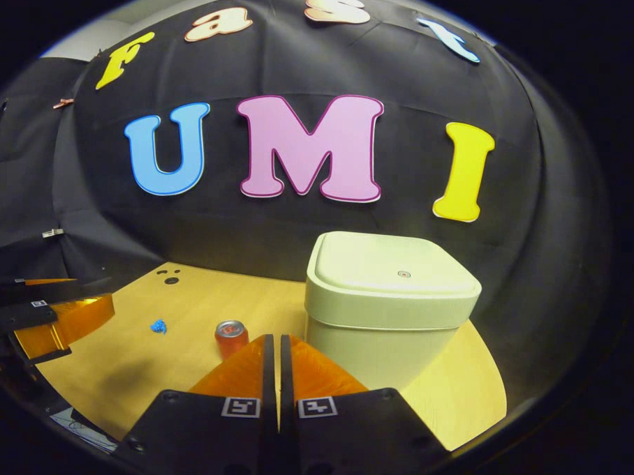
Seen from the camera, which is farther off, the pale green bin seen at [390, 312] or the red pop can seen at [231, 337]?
the red pop can

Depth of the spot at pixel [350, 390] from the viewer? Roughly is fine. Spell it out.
eight centimetres

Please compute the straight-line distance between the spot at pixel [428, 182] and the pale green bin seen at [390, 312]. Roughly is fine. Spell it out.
forty-four centimetres

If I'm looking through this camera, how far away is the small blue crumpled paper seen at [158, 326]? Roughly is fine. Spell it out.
forty-two centimetres

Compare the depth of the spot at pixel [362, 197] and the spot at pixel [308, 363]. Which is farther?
the spot at pixel [362, 197]

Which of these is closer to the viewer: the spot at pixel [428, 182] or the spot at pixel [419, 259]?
the spot at pixel [419, 259]

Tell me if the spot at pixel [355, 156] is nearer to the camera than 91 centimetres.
yes

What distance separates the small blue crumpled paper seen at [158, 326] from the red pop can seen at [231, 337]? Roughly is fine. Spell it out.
twenty-eight centimetres

